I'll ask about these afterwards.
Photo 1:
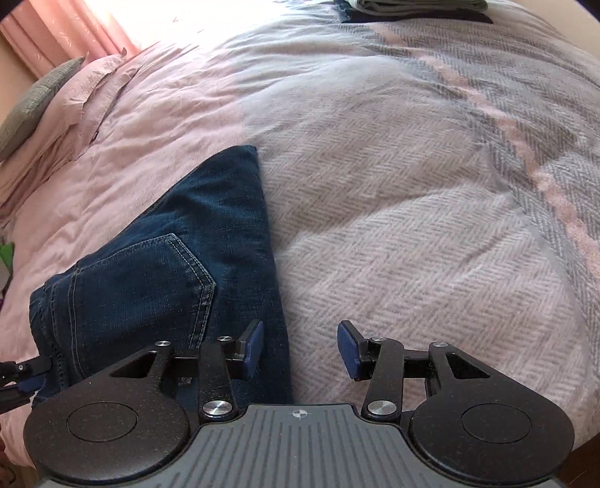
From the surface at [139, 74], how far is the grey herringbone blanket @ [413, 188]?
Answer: About 39.5 inches
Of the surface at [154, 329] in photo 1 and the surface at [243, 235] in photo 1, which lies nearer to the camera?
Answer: The surface at [154, 329] in photo 1
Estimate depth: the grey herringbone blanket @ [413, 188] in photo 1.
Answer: About 8.1 inches
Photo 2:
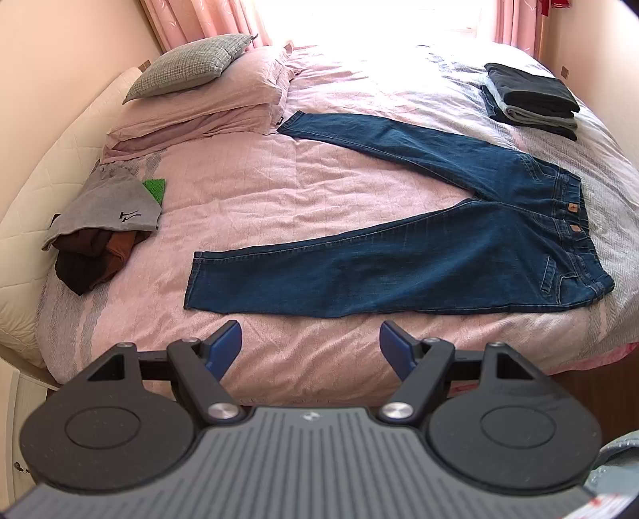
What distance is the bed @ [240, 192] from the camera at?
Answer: About 29.5 inches
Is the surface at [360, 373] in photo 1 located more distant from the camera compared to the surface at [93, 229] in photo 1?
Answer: No
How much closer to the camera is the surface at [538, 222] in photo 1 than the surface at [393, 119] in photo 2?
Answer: 25.1 inches
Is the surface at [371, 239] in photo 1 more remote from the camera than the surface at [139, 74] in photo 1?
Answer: No
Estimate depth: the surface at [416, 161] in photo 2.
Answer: About 26.4 inches
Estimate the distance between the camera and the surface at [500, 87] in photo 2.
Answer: About 27.5 inches
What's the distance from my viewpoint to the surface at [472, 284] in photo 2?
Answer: About 18.9 inches
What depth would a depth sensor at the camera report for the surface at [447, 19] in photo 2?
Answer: About 54.3 inches
